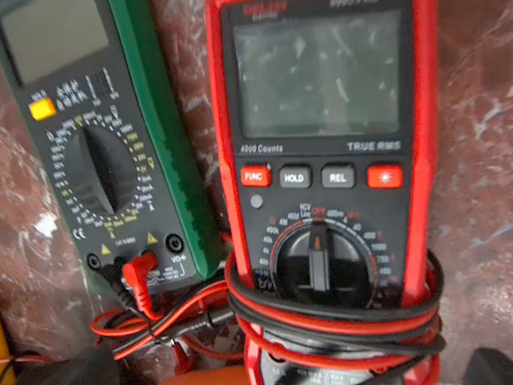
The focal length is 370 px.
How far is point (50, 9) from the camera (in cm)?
18.1
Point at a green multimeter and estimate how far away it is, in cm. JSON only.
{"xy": [65, 13], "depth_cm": 17.9}
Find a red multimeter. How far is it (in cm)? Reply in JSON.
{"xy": [320, 39], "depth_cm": 12.7}
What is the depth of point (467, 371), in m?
0.098
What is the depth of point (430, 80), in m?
0.120
